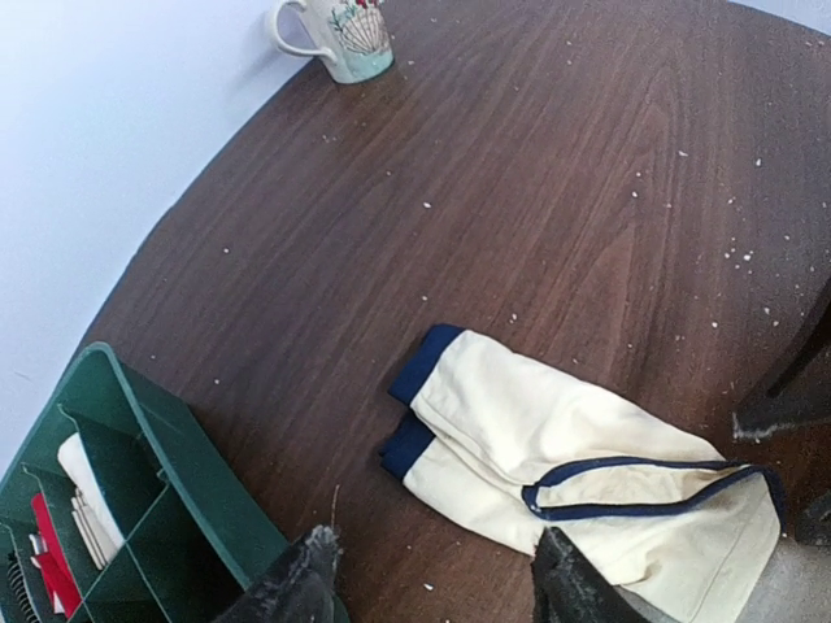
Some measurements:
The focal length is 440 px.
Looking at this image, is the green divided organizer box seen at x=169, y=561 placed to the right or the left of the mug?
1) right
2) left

2) left

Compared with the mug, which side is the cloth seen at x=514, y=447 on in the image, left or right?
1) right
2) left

1) right

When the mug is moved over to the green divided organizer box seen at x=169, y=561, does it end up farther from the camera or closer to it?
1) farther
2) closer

2) closer

